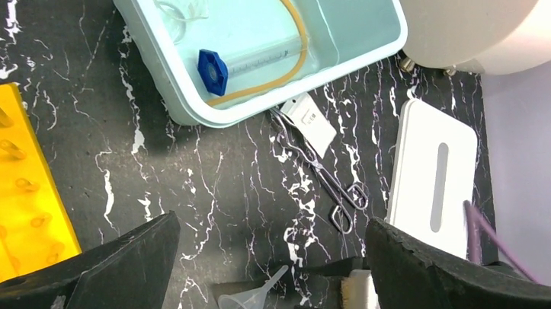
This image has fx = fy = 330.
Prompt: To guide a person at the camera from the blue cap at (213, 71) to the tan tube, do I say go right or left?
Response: right

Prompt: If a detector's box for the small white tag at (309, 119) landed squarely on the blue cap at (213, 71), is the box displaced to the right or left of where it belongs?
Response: left

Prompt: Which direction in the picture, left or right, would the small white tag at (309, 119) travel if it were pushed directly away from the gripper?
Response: right

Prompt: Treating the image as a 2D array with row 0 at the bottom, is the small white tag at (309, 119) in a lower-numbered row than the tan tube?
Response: yes

